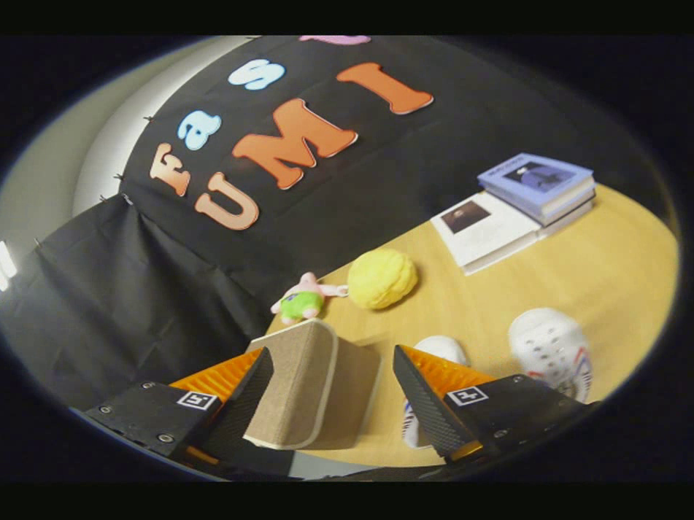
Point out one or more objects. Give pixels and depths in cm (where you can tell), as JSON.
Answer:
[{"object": "storage box", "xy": [303, 386], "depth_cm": 22.8}, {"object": "yellow ball", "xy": [382, 278], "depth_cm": 43.6}, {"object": "plush toy", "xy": [303, 299], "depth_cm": 62.0}, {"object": "wooden table", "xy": [587, 281]}]

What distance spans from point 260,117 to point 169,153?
494 mm

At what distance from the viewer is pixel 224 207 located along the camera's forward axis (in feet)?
2.976

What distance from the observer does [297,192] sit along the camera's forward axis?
837 millimetres

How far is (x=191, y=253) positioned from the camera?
1.056 metres

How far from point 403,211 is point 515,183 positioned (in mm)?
466

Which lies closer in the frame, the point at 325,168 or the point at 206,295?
the point at 325,168

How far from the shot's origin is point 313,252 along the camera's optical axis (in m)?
1.000

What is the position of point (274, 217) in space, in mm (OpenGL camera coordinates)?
(-293, 198, -922)

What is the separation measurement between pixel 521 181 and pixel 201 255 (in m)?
1.334

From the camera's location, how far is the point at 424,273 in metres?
0.487

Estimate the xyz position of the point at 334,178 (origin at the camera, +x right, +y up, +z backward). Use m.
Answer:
(-0.040, 0.324, -0.782)

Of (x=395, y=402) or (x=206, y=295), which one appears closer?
(x=395, y=402)

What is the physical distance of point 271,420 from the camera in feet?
0.629

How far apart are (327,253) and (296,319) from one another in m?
0.423

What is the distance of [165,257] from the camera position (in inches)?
37.82

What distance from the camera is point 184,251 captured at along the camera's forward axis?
40.63 inches

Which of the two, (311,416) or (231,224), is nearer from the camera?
(311,416)
